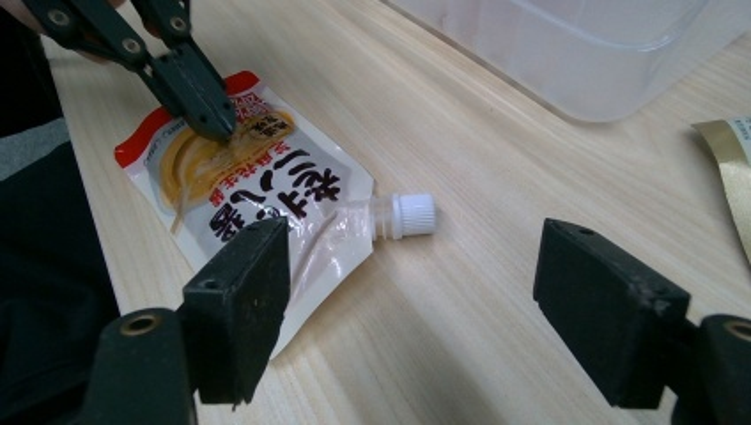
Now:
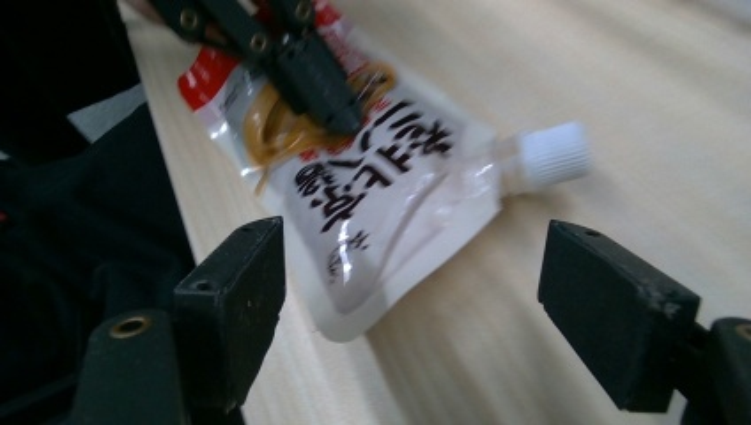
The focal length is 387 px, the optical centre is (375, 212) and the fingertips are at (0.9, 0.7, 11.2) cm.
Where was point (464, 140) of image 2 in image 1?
[350, 184]
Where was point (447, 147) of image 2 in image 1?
[336, 190]
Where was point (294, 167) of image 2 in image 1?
[207, 211]
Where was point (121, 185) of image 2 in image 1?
[35, 222]
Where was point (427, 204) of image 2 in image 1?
[320, 242]
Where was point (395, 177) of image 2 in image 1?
[296, 221]
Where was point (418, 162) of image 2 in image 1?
[313, 206]
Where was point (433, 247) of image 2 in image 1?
[323, 279]
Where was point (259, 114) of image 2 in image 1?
[171, 155]
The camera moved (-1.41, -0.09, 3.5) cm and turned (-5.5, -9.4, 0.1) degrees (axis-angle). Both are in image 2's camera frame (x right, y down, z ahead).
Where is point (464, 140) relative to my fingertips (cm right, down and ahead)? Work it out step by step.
In image 1: (350, 184)
Lens distortion: small
With the camera's turn undone = (350, 184) rotated by (5.5, 9.4, -0.1) degrees = (414, 146)
Parallax in x = 414 − 464 = -50 px
Pixels from centre = 414 − 375 = 39 px
Depth = (focal length × move right − pixels from centre × move ahead) / parallax = (387 × (-1.41) − 39 × 3.5) / (-50) = (-545.67 − 136.5) / (-50) = -682.17 / (-50) = 13.6 cm
Right of the camera = (x − centre x) × depth / focal length = (464 − 375) × 13.6 / 387 = 3.1 cm
Down from the camera = (y − centre y) × depth / focal length = (140 − 212) × 13.6 / 387 = -2.5 cm
Offset = (right, down, depth) − fingertips = (3.1, -2.5, 13.6) − (0.9, 0.7, 11.2) = (2.2, -3.2, 2.4) cm
Would the fingertips close on that exact spot? no
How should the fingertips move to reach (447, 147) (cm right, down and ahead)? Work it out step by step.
In image 1: (336, 190)
Lens distortion: small
With the camera's turn undone = (336, 190) rotated by (5.5, 9.4, -0.1) degrees = (400, 152)
Parallax in x = 400 − 447 = -47 px
Pixels from centre = 400 − 375 = 25 px
Depth = (focal length × move right − pixels from centre × move ahead) / parallax = (387 × (-1.41) − 25 × 3.5) / (-47) = (-545.67 − 87.5) / (-47) = -633.17 / (-47) = 13.5 cm
Right of the camera = (x − centre x) × depth / focal length = (447 − 375) × 13.5 / 387 = 2.5 cm
Down from the camera = (y − centre y) × depth / focal length = (147 − 212) × 13.5 / 387 = -2.3 cm
Offset = (right, down, depth) − fingertips = (2.5, -2.3, 13.5) − (0.9, 0.7, 11.2) = (1.6, -3.0, 2.3) cm
Would the fingertips close on that exact spot? no
